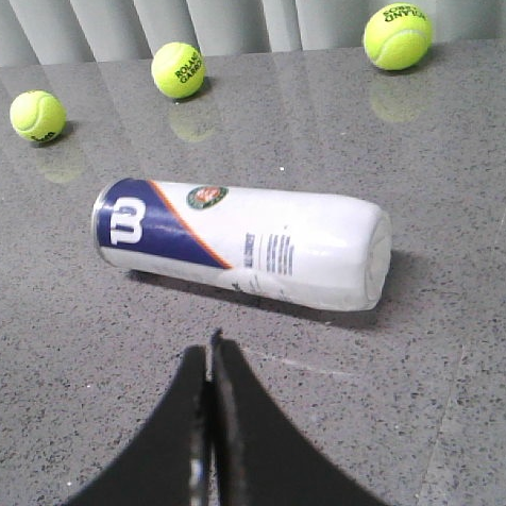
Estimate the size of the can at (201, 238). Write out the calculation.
Real size ~ 21.0 cm
Opposite edges: (91, 228), (389, 257)
Apparent size = sqrt((389 - 91)**2 + (257 - 228)**2) = 299 px
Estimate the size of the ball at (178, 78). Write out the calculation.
Real size ~ 6.5 cm
Opposite edges: (178, 43), (178, 98)
Apparent size = 98 - 43 = 55 px
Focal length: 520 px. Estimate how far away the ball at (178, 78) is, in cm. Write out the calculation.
Depth = focal length * real size / apparent size = 520 * 6.5 / 55 = 61.5 cm
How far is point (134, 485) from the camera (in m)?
0.065
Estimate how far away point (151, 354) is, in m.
0.365
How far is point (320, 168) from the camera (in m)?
0.479
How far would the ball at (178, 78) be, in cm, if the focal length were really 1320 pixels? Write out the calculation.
Depth = focal length * real size / apparent size = 1320 * 6.5 / 55 = 156.0 cm
